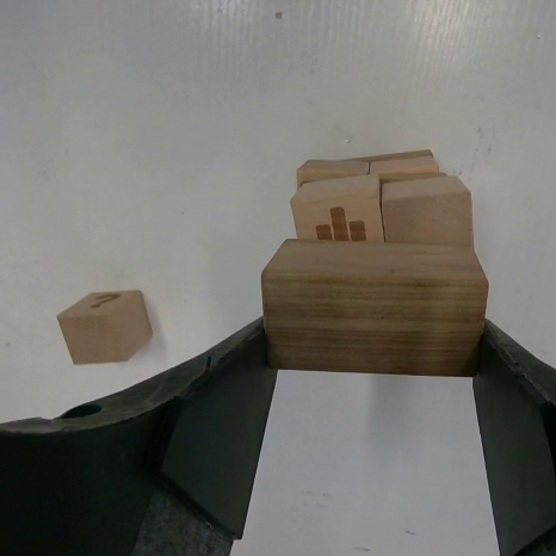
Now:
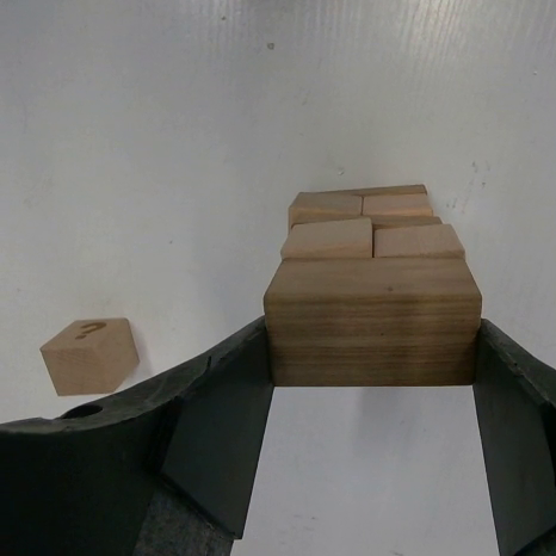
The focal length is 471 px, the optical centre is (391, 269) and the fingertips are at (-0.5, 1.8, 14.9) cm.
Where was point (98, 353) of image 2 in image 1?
[113, 321]
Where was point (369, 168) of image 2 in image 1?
[376, 136]
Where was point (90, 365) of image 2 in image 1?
[105, 333]
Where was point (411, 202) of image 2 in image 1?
[417, 162]
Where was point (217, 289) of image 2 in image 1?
[227, 260]
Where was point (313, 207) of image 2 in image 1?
[320, 168]
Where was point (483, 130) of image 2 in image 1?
[488, 96]
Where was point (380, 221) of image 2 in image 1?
[387, 176]
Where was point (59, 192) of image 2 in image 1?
[74, 165]
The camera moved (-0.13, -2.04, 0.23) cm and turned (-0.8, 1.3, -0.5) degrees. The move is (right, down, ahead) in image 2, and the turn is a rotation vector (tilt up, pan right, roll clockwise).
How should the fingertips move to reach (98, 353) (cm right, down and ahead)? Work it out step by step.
Match in image 1: (113, 321)
Lens distortion: small
Corrected for the turn = (113, 321) rotated by (0.8, -1.3, 0.5) degrees = (98, 313)
Shift in y = 313 - 353 = -40 px
Pixels from centre = 313 - 269 = 44 px
Depth = (focal length * move down - pixels from centre * move ahead) / shift = (471 * (-2.04) - 44 * 0.23) / (-40) = (-960.84 - 10.12) / (-40) = -970.96 / (-40) = 24.3 cm
Right of the camera ~ -15.3 cm
Down from the camera ~ 4.4 cm
Offset = (right, down, depth) - fingertips = (-15.3, 4.4, 24.3) - (-0.5, 1.8, 14.9) = (-14.8, 2.6, 9.4) cm
Between the fingers? no
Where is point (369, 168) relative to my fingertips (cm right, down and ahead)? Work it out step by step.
Match in image 1: (376, 136)
Lens distortion: small
Corrected for the turn = (376, 136) rotated by (0.8, -1.3, 0.5) degrees = (366, 129)
Shift in y = 129 - 168 = -39 px
Pixels from centre = 129 - 269 = -140 px
Depth = (focal length * move down - pixels from centre * move ahead) / shift = (471 * (-2.04) - (-140) * 0.23) / (-39) = (-960.84 - (-32.2)) / (-39) = -928.64 / (-39) = 23.8 cm
Right of the camera = (x - centre x) * depth / focal length = (369 - 391) * 23.8 / 471 = -1.1 cm
Down from the camera = (y - centre y) * depth / focal length = (168 - 269) * 23.8 / 471 = -5.1 cm
Offset = (right, down, depth) - fingertips = (-1.1, -5.1, 23.8) - (-0.5, 1.8, 14.9) = (-0.6, -6.9, 8.9) cm
Between the fingers? no
